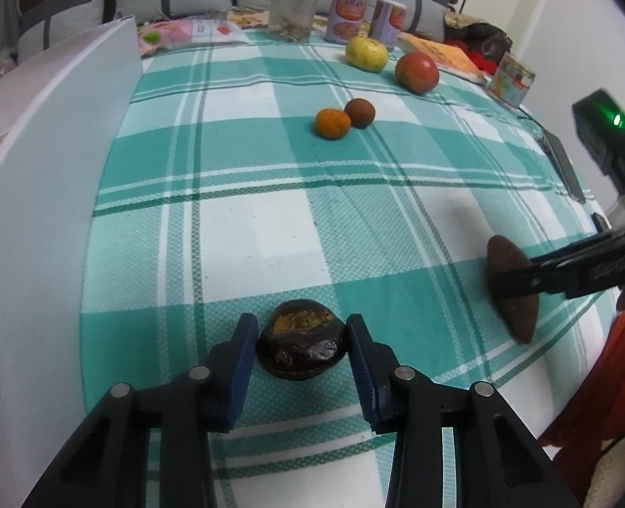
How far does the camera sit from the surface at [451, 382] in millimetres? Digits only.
141
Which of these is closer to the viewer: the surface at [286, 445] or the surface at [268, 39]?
surface at [286, 445]
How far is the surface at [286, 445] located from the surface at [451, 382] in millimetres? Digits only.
105
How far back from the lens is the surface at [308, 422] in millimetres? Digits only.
122
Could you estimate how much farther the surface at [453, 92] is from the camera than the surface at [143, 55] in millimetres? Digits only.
86
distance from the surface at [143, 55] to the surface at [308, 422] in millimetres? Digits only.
540
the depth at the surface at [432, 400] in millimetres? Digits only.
66
